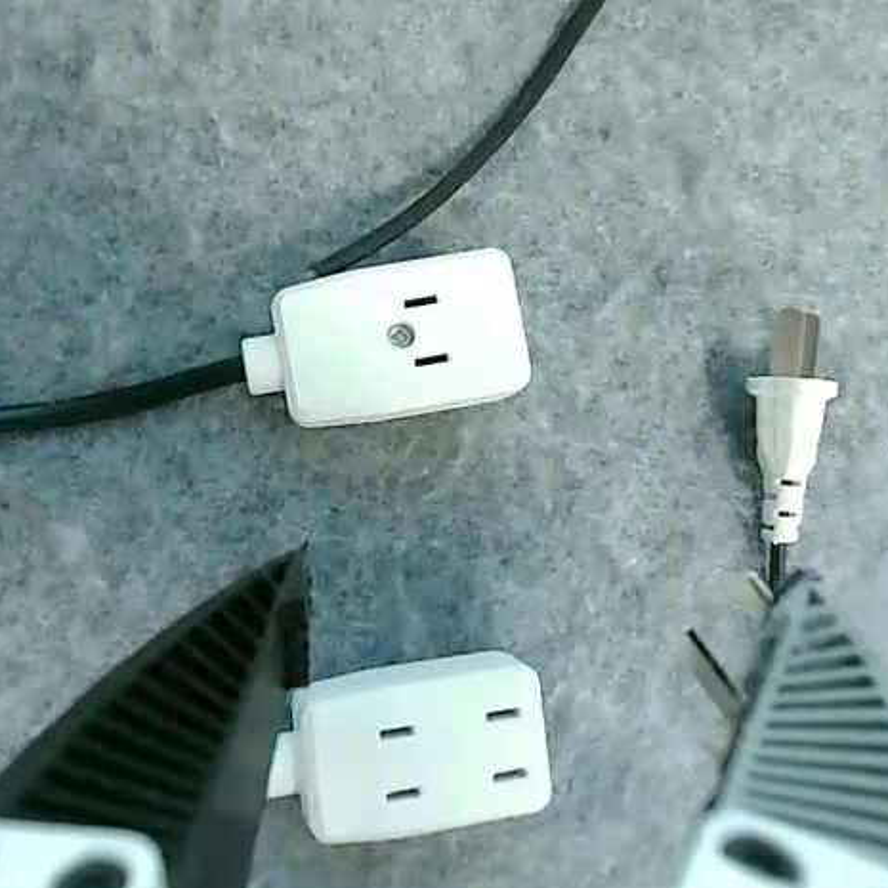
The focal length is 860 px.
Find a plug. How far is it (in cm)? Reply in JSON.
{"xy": [409, 338], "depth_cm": 18.7}
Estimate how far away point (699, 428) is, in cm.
20.9
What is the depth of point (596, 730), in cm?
19.7
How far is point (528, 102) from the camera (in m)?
0.219
